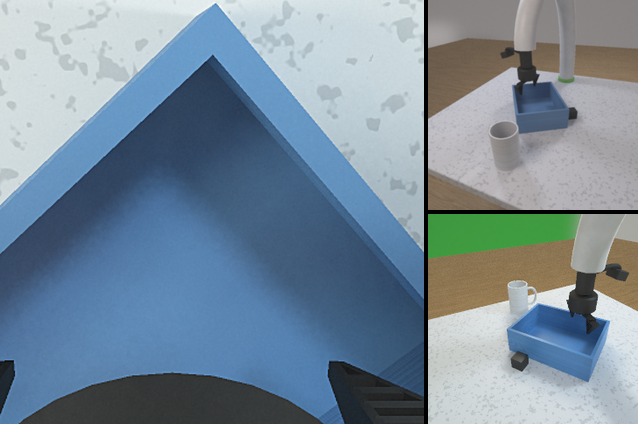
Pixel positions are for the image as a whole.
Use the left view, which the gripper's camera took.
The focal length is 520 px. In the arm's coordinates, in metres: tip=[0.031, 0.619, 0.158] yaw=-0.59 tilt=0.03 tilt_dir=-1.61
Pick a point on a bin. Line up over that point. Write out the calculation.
Bin: pixel (190, 266)
Spot straight below the gripper: (170, 257)
Gap right in the image ≈ 0.008 m
Gap up in the image ≈ -0.004 m
Image right, in the arm's axes = (cos(yaw), sin(yaw)) = (cos(-0.59), sin(-0.59)) = (0.831, -0.556)
Image up, in the arm's axes = (-sin(yaw), cos(yaw)) = (0.556, 0.831)
Move = gap right × image right + gap up × image up = 0.008 × (0.831, -0.556) + (-0.004) × (0.556, 0.831) = (0.004, -0.008) m
Target = tip + move = (0.031, 0.619) + (0.004, -0.008) = (0.035, 0.611) m
Distance to move = √(0.004² + (-0.008)²) = 0.009 m
Lined up before the move (within 0.02 m)? 0.009 < 0.02, so yes
